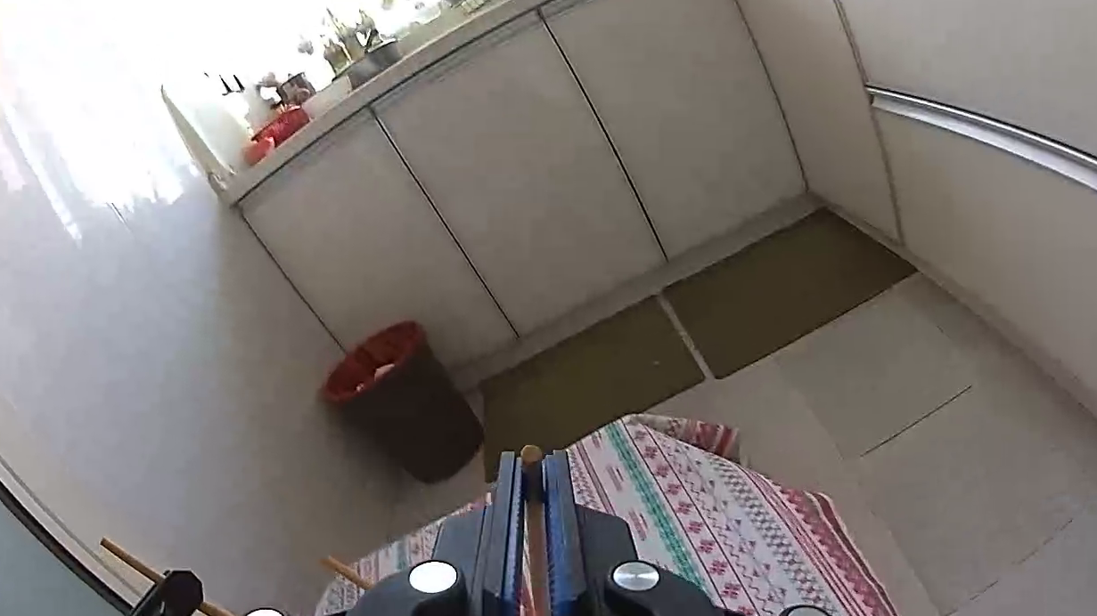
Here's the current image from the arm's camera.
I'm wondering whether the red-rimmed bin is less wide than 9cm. no
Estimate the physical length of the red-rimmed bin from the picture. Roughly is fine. 37cm.
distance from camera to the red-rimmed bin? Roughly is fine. Somewhere near 106cm.
